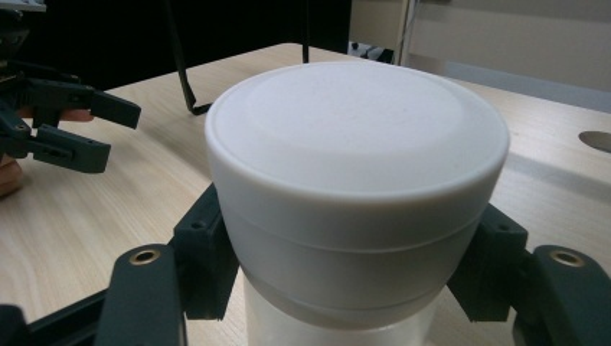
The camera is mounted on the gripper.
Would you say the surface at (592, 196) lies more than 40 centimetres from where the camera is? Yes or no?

no

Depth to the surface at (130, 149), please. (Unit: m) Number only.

0.268

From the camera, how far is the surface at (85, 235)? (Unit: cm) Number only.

18.9

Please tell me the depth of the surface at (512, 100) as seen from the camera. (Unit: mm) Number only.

325

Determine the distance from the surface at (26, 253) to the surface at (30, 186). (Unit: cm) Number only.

7.3

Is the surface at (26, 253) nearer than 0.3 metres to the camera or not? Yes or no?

yes

